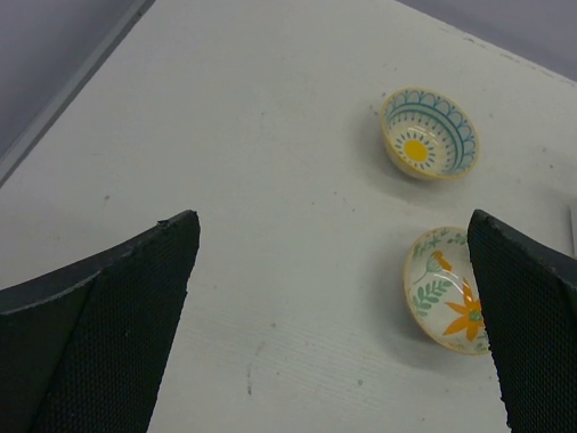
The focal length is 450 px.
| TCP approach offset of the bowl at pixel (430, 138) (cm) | 32 |
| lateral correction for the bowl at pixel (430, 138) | right |
